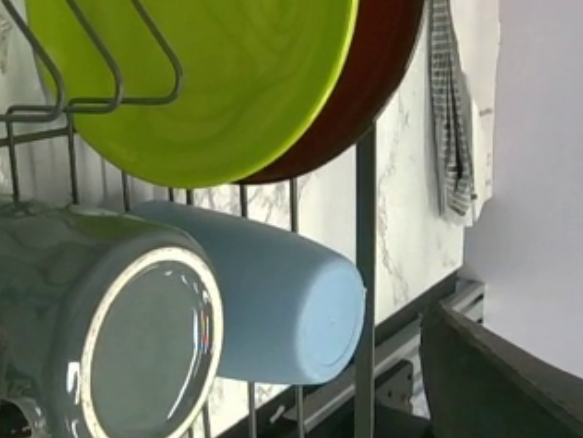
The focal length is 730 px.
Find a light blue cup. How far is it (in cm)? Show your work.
Pixel: (292, 294)
Endpoints: (223, 374), (258, 223)
Apparent size = sqrt((258 - 223)^2 + (374 - 223)^2) = 155 px
Physical size: about 6.4 cm
Depth = focal length * physical size / apparent size = 730 * 6.4 / 155 = 30.1 cm
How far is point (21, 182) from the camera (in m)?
0.320
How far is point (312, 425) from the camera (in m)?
0.545
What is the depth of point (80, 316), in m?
0.210
